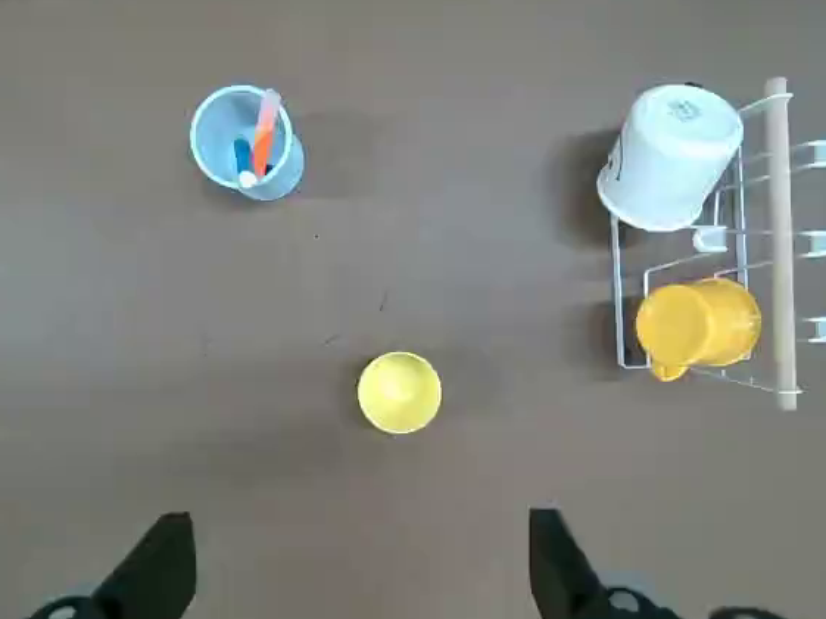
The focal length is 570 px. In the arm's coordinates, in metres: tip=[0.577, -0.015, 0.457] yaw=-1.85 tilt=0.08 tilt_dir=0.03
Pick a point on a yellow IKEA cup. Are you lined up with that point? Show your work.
Yellow IKEA cup: pixel (706, 322)
Going straight down, the gripper lands at: (401, 347)
Gap right in the picture ≈ 0.237 m
Gap up in the picture ≈ 0.035 m
Picture right, in the arm's axes = (cos(yaw), sin(yaw)) = (cos(-1.85), sin(-1.85)) = (-0.276, -0.961)
Picture up, in the arm's axes = (-sin(yaw), cos(yaw)) = (0.961, -0.276)
Move = gap right × picture right + gap up × picture up = 0.237 × (-0.276, -0.961) + 0.035 × (0.961, -0.276) = (-0.032, -0.237) m
New position = tip + move = (0.577, -0.015) + (-0.032, -0.237) = (0.545, -0.252) m
Distance to move = √((-0.032)² + (-0.237)²) = 0.239 m
Lined up (within 0.02 m)? 0.239 ≥ 0.02, so no
